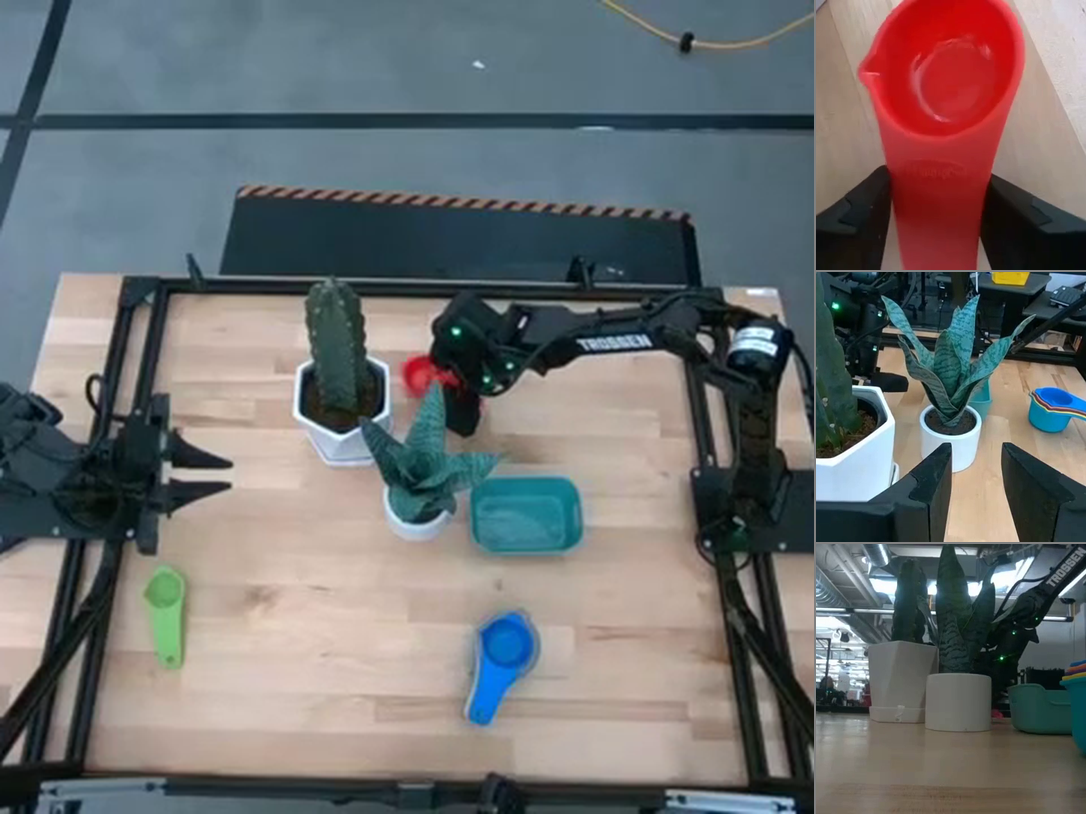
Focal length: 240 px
> From the camera, how far is the spot at [821, 116]?
a: 182 mm
b: 111 mm
b
> Am I right that the spot at [1010, 76] is closer to the camera than the spot at [819, 175], or not?
a: Yes
b: No
a
> depth from camera for the red measuring cup at [947, 67]
a: 94 mm
b: 151 mm
a
> Looking at this photo, what's the depth of the spot at [1008, 132]?
a: 60 mm
b: 30 mm
c: 120 mm
c
